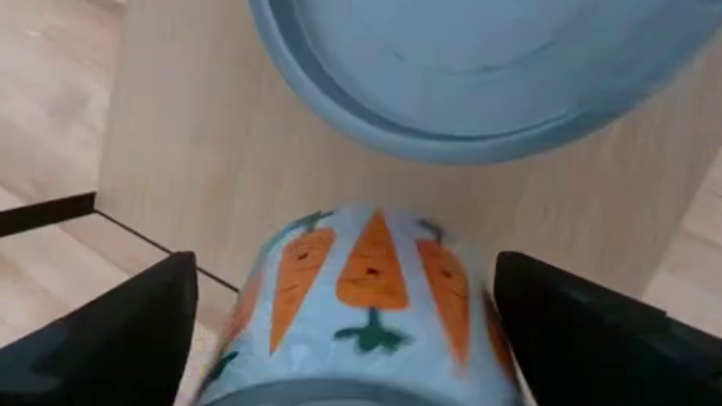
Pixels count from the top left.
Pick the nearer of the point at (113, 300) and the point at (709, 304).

The point at (113, 300)

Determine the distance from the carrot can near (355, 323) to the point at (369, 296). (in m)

0.007 meters

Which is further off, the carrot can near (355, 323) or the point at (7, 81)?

The point at (7, 81)

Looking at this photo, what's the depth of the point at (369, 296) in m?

0.081 meters

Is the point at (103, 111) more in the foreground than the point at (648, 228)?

Nope

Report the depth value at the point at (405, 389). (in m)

0.068 meters

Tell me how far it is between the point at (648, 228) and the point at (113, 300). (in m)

0.167 meters

